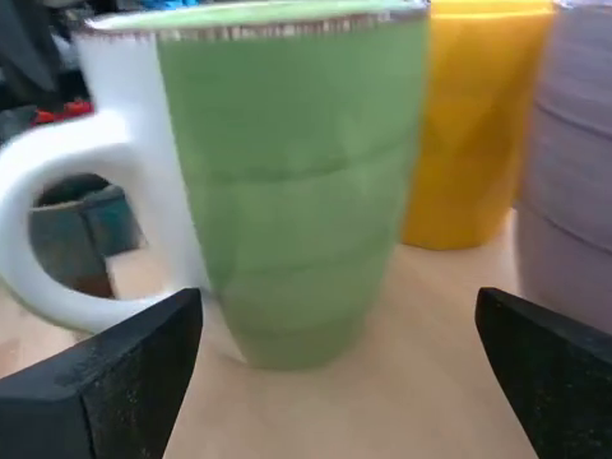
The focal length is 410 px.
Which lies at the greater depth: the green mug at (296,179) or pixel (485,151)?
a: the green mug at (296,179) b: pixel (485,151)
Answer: b
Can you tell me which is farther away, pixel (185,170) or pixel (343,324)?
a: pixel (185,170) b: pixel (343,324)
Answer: b
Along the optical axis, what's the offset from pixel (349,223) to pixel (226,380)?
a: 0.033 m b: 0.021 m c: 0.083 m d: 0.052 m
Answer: a
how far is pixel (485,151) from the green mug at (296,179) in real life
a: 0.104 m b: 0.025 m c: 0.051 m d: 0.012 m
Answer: a
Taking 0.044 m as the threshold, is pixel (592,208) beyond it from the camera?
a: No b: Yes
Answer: b
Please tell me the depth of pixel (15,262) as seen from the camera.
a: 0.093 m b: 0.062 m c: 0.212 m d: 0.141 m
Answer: a
